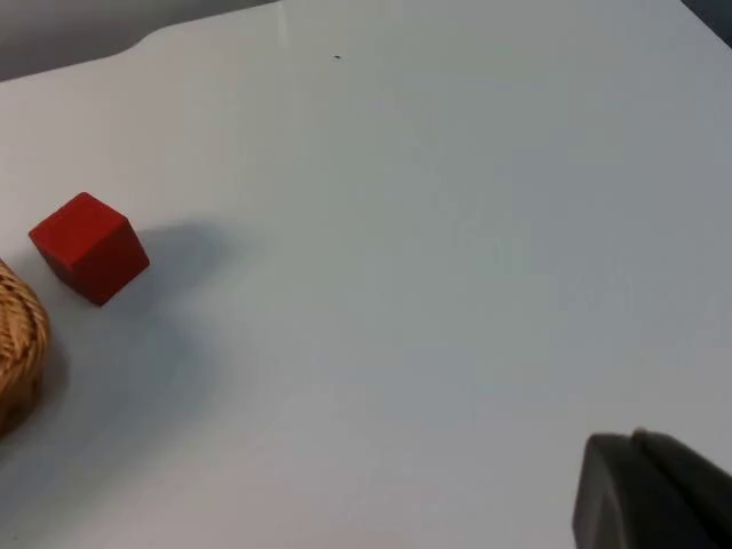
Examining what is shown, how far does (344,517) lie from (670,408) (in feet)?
0.654

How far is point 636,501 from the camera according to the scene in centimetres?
9.4

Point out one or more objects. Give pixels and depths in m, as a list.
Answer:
- cube [90, 246]: 0.464 m

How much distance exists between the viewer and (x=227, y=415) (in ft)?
1.430

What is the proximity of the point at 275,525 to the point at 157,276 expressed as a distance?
0.211m

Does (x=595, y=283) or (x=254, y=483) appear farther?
(x=595, y=283)

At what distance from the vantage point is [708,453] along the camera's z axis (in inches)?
15.47

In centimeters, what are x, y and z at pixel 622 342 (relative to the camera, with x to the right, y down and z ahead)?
(16.2, 3.0, 44.0)

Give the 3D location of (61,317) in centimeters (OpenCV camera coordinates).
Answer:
(-21.4, 1.6, 49.5)

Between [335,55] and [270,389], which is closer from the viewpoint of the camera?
[270,389]

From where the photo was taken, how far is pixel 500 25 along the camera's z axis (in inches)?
25.58

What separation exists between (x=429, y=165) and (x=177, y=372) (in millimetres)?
249

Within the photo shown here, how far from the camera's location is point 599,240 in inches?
19.28

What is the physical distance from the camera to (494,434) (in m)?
0.412

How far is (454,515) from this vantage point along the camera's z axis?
386 mm

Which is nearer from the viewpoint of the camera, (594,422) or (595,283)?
(594,422)

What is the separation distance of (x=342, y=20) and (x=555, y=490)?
49.2 cm

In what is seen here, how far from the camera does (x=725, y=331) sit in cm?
43.8
